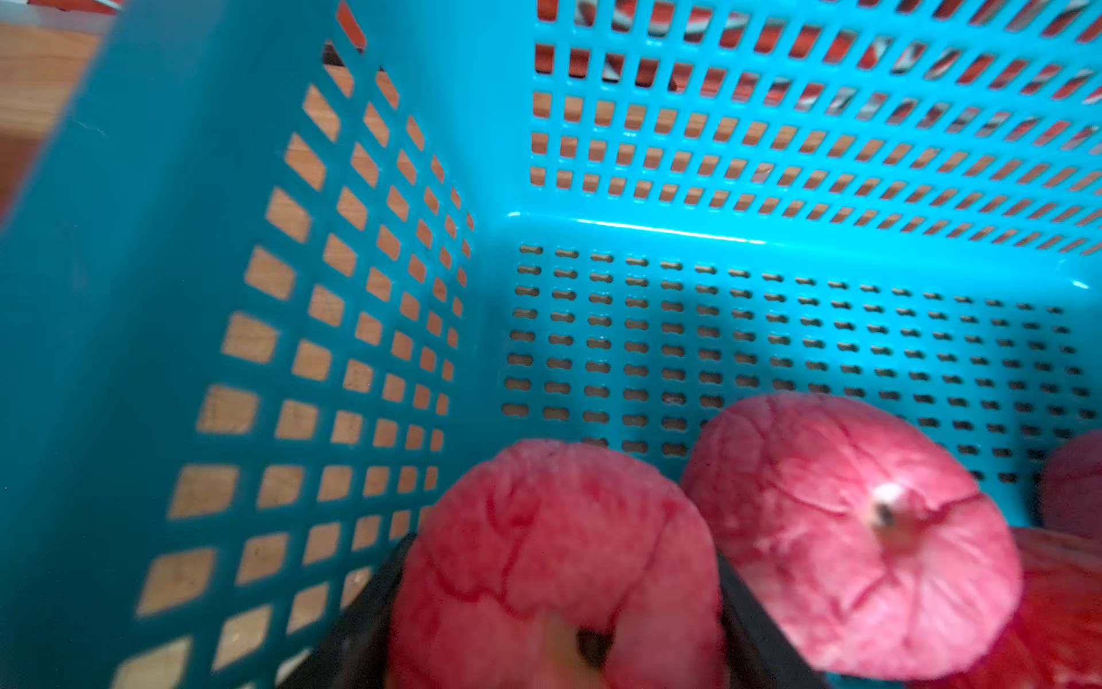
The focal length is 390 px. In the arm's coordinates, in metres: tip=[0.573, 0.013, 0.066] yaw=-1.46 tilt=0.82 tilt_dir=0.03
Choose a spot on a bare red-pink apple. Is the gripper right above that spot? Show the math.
Bare red-pink apple: at (555, 525)
Going straight down, the gripper lands at: (558, 551)
Gap right in the image ≈ -0.003 m
Gap up in the image ≈ 0.007 m
Image right, in the arm's axes = (cos(yaw), sin(yaw)) = (cos(-1.46), sin(-1.46)) = (0.111, -0.994)
Image up, in the arm's axes = (-sin(yaw), cos(yaw)) = (0.994, 0.111)
Move = gap right * image right + gap up * image up = -0.003 * (0.111, -0.994) + 0.007 * (0.994, 0.111) = (0.007, 0.004) m
New position = tip + move = (0.573, 0.013) + (0.007, 0.004) = (0.580, 0.017) m
Distance to move = sqrt(0.007^2 + 0.004^2) = 0.008 m
Lined up (within 0.02 m)? 0.008 < 0.02, so yes
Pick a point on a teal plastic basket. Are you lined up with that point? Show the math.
Teal plastic basket: at (179, 239)
Going straight down, the gripper lands at: (558, 551)
Gap right in the image ≈ -0.063 m
Gap up in the image ≈ 0.047 m
Image right, in the arm's axes = (cos(yaw), sin(yaw)) = (cos(-1.46), sin(-1.46)) = (0.111, -0.994)
Image up, in the arm's axes = (-sin(yaw), cos(yaw)) = (0.994, 0.111)
Move = gap right * image right + gap up * image up = -0.063 * (0.111, -0.994) + 0.047 * (0.994, 0.111) = (0.040, 0.068) m
New position = tip + move = (0.573, 0.013) + (0.040, 0.068) = (0.613, 0.081) m
Distance to move = sqrt(0.040^2 + 0.068^2) = 0.079 m
Lined up (within 0.02 m)? 0.079 >= 0.02, so no
